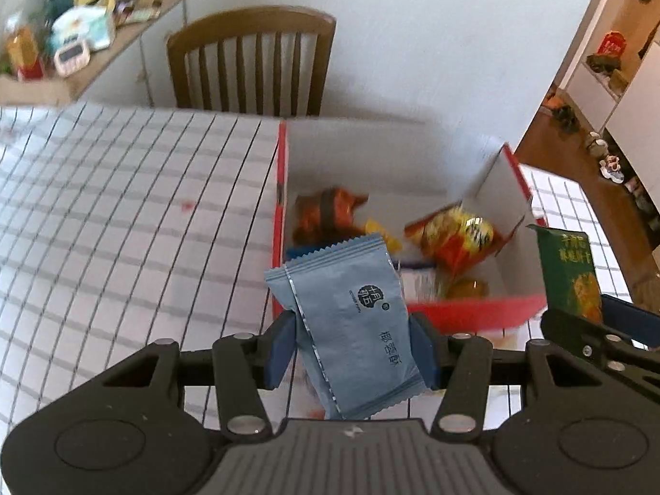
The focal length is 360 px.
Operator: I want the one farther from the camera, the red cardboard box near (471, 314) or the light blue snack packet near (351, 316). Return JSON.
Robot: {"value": "red cardboard box"}
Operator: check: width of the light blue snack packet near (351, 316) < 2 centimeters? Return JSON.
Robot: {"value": false}
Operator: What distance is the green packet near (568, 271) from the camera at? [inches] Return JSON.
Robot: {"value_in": 6.5}
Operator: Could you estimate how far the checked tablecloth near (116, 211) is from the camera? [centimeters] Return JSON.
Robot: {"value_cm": 39.1}
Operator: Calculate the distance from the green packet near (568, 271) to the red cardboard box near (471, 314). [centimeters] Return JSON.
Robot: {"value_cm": 14.4}
